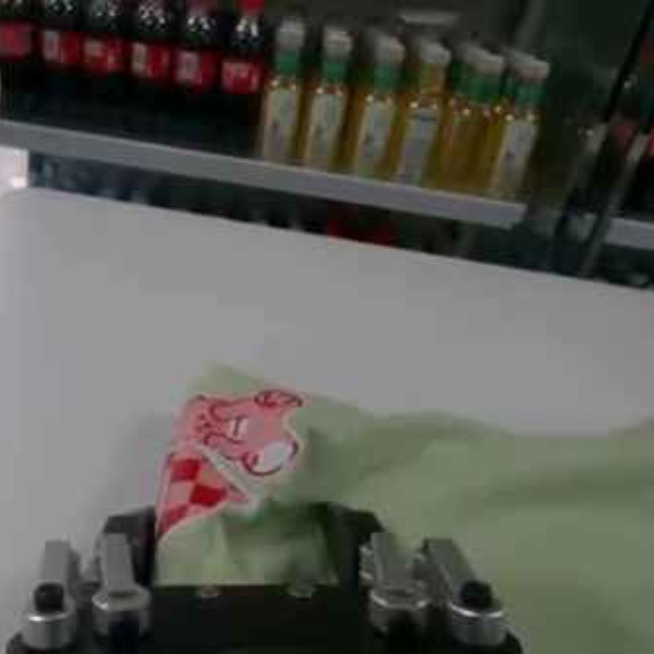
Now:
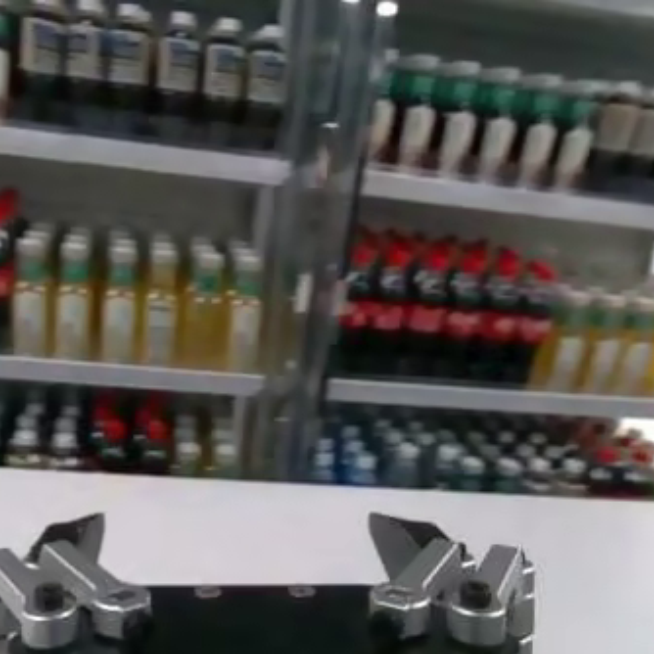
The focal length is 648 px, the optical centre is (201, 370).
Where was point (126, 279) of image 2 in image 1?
[388, 81]
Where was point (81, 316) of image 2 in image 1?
[333, 121]
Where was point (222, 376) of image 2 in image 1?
[479, 203]
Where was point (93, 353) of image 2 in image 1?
[340, 164]
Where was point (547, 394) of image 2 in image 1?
out of view
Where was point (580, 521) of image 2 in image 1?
out of view
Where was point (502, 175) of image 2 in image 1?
out of view
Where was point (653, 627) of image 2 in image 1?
out of view
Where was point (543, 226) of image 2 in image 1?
out of view
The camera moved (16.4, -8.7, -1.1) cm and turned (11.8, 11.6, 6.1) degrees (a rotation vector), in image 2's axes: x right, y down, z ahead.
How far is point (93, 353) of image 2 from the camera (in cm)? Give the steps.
In image 1: (340, 164)
Lens distortion: small
Without the rotation = (340, 164) rotated by (-11.8, -11.6, -6.1) degrees = (189, 301)
Disparity in x = 189 - 93 = 96 px
Pixels from centre = 189 - 201 = -12 px
Depth = (focal length · move right - pixels from centre · move ahead) / disparity = (648 · 16.4 - (-12) · (-1.1)) / 96 = (10627.2 - 13.2) / 96 = 10614 / 96 = 110.6 cm
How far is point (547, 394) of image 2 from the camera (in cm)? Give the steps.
In image 1: out of view, so can't triangulate
Depth ≈ 119.9 cm
